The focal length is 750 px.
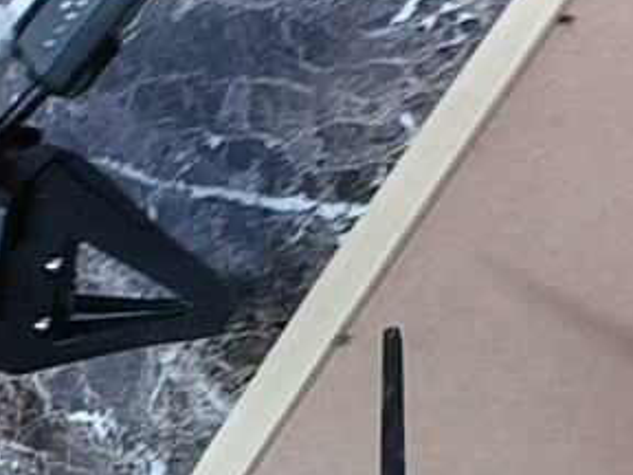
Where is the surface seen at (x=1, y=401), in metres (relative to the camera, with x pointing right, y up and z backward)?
(-0.161, -0.079, -0.352)

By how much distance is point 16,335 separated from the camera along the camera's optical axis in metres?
0.231

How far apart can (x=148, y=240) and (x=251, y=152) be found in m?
0.103

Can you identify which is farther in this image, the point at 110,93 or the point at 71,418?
the point at 110,93

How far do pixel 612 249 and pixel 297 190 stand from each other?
5.30 inches

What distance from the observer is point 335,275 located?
0.839 ft

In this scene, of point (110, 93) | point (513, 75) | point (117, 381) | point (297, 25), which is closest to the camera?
point (513, 75)

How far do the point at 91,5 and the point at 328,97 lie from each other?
13.3cm

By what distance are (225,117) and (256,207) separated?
54 mm

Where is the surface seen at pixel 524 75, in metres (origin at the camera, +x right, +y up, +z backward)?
(0.072, 0.058, -0.254)

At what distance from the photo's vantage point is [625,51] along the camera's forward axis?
0.239 metres

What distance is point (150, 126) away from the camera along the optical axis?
367mm

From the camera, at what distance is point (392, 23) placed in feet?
1.042

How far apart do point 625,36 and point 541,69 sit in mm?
32

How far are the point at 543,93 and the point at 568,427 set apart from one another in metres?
0.114

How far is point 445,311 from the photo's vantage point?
0.237m

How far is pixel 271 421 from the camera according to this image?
9.79 inches

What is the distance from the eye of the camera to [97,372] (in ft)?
1.069

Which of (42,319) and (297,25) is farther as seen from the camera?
(297,25)

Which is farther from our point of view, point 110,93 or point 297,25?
point 110,93

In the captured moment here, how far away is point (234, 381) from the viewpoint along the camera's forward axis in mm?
289

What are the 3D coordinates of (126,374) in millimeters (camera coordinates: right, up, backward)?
(-83, -58, -317)

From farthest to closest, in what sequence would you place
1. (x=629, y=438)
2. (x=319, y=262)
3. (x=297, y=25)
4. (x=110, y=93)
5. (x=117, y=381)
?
1. (x=110, y=93)
2. (x=297, y=25)
3. (x=117, y=381)
4. (x=319, y=262)
5. (x=629, y=438)
